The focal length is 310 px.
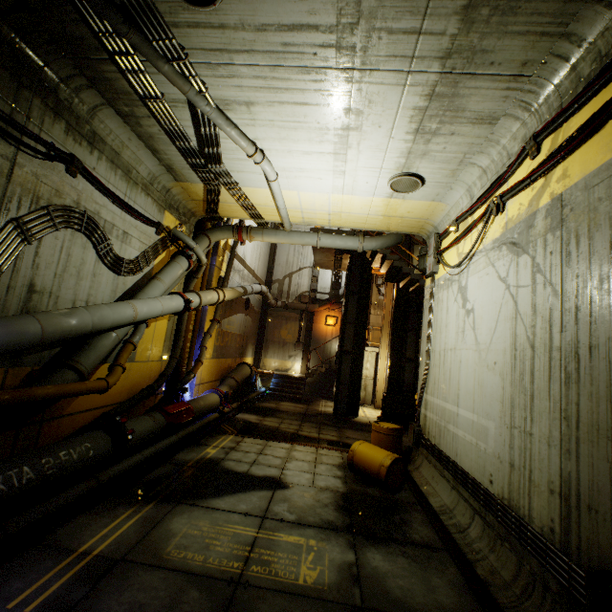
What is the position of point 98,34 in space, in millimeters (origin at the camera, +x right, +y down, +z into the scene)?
(-3055, -4001, 4516)

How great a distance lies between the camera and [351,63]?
15.1 ft

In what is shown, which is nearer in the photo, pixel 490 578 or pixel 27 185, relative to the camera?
pixel 490 578

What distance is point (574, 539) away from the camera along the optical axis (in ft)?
11.0

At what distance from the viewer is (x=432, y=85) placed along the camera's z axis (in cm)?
478

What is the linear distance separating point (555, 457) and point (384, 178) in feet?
20.4

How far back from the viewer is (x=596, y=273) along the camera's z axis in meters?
3.44

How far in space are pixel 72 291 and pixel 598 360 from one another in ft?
27.7

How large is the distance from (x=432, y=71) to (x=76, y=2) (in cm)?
502

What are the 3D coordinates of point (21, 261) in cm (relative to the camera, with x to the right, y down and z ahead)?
(-478, -75, 514)

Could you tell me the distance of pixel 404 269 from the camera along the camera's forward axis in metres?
13.3

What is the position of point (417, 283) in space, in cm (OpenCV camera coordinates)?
(486, -98, 1335)

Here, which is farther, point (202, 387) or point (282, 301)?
point (282, 301)

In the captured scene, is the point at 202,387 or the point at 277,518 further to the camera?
the point at 202,387

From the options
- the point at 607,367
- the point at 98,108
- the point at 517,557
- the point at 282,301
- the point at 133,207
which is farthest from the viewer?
the point at 282,301

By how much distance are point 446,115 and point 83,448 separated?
862 cm

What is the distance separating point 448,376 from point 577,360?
3884 millimetres

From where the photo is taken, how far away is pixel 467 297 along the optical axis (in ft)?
22.1

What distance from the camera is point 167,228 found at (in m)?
9.31

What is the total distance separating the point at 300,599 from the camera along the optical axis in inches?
140

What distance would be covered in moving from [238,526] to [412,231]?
920 centimetres

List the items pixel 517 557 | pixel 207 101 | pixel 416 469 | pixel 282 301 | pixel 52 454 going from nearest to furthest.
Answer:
pixel 517 557, pixel 52 454, pixel 207 101, pixel 416 469, pixel 282 301

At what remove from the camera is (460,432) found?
633cm
